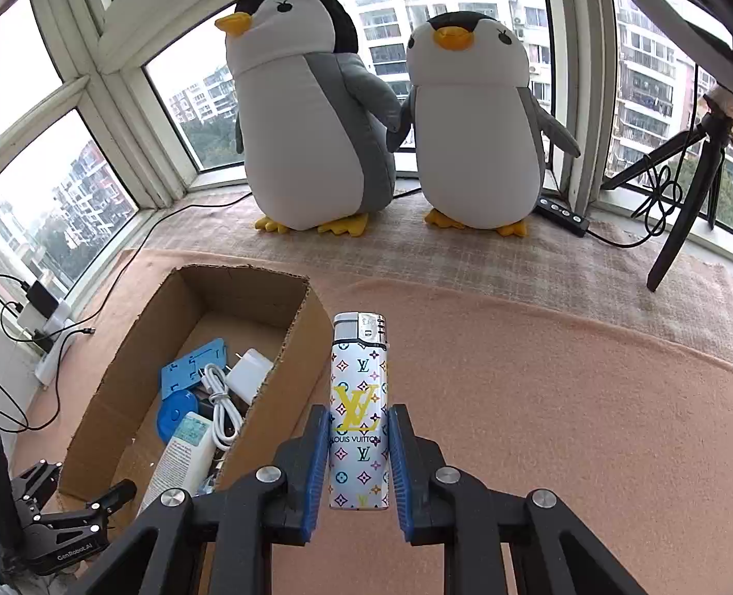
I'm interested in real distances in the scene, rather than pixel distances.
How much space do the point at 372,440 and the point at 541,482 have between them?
5.10 inches

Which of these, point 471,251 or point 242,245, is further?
point 242,245

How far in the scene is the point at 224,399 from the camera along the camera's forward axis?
20.2 cm

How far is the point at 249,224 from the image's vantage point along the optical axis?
0.410 metres

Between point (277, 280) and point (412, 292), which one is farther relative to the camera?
point (412, 292)

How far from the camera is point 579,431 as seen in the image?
6.33 inches

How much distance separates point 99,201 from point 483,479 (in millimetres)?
754

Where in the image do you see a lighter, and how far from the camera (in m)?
(360, 412), 0.108 m

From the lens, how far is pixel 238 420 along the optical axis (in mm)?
192

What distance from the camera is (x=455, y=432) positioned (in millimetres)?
183

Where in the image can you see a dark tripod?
[696,192]

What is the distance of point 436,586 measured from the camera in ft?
0.398

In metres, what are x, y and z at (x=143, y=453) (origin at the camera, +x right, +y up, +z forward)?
(-0.201, -0.134, 0.208)

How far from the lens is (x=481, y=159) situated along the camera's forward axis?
240mm

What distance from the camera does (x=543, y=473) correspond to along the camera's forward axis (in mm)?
151

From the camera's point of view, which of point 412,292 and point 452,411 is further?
point 412,292

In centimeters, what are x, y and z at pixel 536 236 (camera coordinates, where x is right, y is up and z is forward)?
(16.7, 6.3, 27.9)

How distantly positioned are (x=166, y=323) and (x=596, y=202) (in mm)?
475

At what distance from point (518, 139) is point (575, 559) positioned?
0.269 metres
